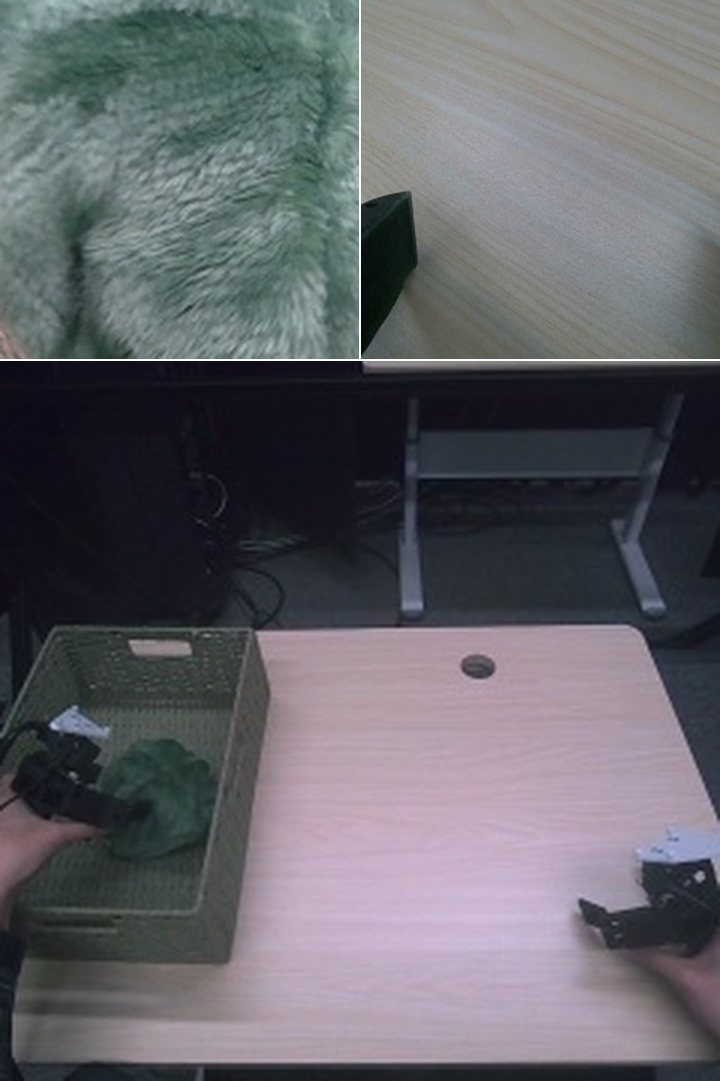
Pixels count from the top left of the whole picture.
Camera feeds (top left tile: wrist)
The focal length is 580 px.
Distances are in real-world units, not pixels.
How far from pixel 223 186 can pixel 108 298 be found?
0.03 meters

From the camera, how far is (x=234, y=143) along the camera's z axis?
0.11 m

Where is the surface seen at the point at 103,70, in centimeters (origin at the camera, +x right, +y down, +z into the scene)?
(-1.6, -2.2, 11.9)

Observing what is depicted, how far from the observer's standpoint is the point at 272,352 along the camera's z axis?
9.9 cm

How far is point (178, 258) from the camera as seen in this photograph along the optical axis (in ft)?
0.35

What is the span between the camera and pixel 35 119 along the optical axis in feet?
0.40

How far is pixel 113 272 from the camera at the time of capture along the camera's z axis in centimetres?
11.1

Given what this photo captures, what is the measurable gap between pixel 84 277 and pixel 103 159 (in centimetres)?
2.4

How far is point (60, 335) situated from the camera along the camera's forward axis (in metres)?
0.12

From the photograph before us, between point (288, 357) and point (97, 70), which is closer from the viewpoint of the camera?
point (288, 357)

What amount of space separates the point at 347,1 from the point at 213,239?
0.06 meters

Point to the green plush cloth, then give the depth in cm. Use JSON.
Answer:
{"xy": [274, 213], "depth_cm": 10.5}

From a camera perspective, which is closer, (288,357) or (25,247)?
(288,357)

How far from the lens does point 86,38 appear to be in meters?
0.12

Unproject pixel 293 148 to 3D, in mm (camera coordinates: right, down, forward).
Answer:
(21, -6, 109)

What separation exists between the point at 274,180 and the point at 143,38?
0.130 ft

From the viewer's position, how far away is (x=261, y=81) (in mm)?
114
